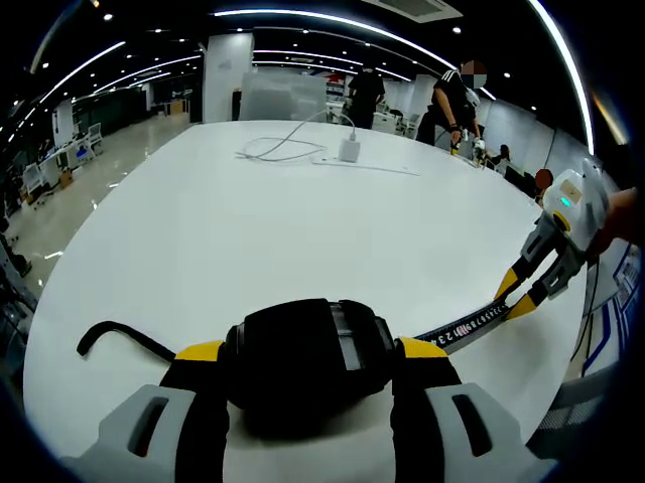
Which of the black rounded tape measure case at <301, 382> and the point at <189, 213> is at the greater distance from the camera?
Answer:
The point at <189, 213> sits farther back.
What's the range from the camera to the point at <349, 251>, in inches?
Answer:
The camera is 9in from the point at <349, 251>.
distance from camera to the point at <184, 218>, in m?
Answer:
I'd estimate 0.24m.
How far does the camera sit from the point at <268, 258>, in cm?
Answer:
Depth: 21cm.
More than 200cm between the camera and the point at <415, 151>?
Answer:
nope
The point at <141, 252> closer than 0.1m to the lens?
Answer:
nope
